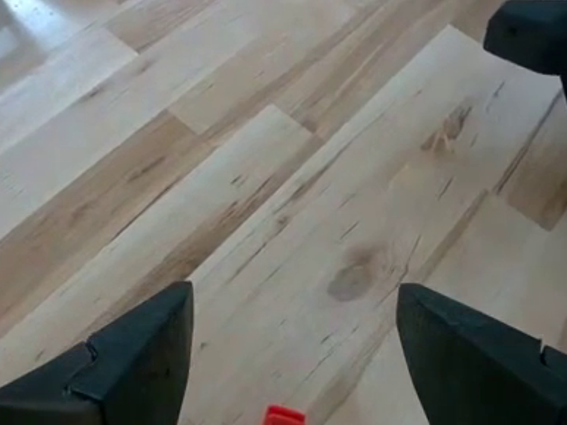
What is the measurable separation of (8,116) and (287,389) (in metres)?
0.23

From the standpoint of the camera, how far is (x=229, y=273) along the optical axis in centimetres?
25.1

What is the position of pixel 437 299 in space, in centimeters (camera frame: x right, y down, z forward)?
(3.0, 1.7, 9.5)

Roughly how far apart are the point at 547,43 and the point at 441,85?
0.09 m

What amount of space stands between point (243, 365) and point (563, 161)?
242 millimetres

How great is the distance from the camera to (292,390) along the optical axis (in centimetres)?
22.9

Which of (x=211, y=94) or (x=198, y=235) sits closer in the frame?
(x=198, y=235)

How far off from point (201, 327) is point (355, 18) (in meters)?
0.25

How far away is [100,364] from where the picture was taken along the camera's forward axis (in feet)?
0.21

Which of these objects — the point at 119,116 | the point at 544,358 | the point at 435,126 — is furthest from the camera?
the point at 435,126

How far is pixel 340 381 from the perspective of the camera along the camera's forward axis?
23.5 cm

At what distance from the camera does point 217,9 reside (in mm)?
337

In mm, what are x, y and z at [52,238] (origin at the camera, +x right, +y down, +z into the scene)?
(-124, 14, 245)

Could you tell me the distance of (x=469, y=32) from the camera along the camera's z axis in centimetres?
35.9

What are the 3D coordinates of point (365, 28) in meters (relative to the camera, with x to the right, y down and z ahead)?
(0.058, -0.131, 0.347)

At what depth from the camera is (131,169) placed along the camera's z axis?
0.27m

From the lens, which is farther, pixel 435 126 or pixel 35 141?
pixel 435 126

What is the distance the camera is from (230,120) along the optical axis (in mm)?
295

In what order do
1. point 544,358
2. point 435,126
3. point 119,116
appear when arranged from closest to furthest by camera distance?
point 544,358
point 119,116
point 435,126

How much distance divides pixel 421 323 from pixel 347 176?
20.3 centimetres

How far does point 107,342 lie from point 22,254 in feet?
0.66

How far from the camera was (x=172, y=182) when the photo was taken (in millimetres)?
270

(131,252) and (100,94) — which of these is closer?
(131,252)
